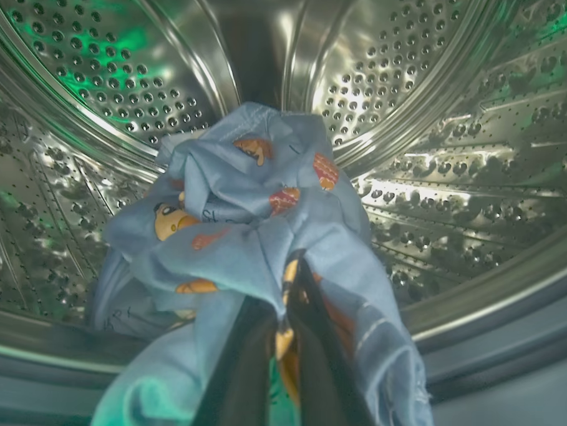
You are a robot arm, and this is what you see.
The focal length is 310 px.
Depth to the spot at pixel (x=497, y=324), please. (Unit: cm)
14.3
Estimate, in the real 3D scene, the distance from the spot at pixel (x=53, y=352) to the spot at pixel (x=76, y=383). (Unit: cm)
1.6
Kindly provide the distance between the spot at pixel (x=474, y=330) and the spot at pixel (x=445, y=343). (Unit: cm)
1.6
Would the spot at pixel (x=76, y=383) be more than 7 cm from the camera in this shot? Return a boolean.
true
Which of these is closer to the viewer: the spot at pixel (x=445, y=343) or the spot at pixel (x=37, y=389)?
spot at pixel (x=37, y=389)
